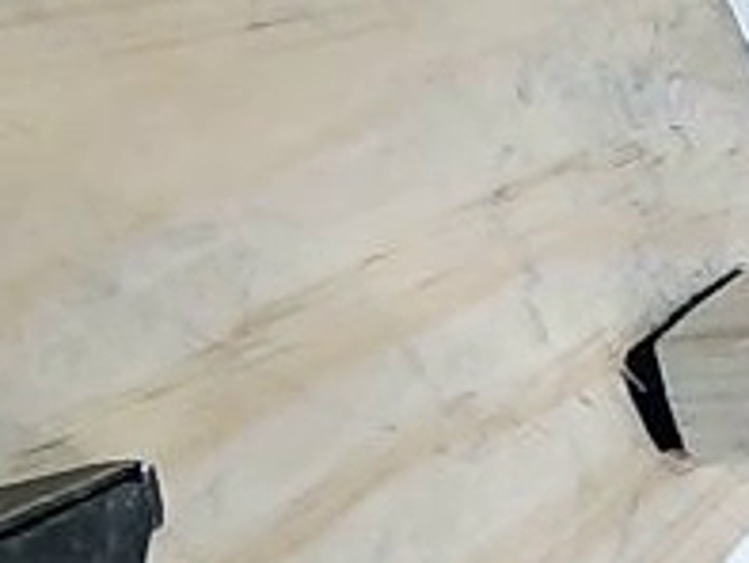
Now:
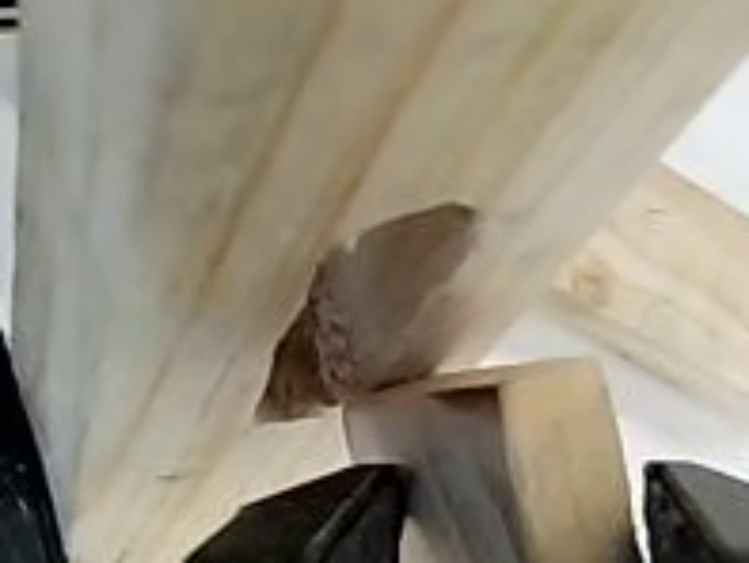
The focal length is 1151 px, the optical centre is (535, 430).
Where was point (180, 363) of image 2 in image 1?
moved
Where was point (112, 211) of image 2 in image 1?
moved
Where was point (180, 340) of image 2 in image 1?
moved
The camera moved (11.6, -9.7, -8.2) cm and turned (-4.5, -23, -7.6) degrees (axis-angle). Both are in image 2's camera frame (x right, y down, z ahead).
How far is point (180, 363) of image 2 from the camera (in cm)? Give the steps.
In image 1: it moved, so can't triangulate
Estimated depth ≈ 7.7 cm
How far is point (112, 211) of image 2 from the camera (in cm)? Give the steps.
In image 1: it moved, so can't triangulate
Estimated depth ≈ 6.1 cm
